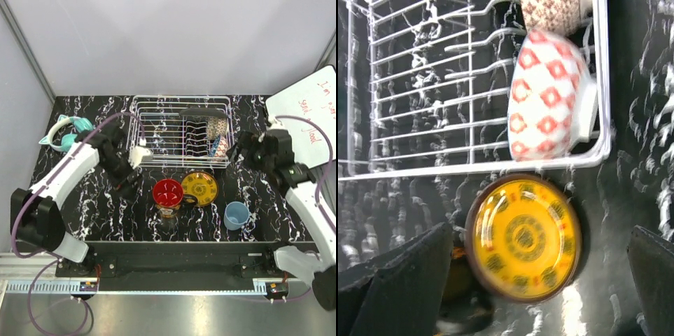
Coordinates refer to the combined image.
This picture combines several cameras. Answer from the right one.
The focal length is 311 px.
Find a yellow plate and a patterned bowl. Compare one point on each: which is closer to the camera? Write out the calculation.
Yellow plate: at (523, 237), depth ≈ 37.0 cm
Patterned bowl: at (543, 94), depth ≈ 22.4 cm
Comparison: 22.4 < 37.0
Answer: patterned bowl
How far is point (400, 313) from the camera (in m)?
0.096
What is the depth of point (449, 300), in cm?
34.0
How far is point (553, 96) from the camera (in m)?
0.226
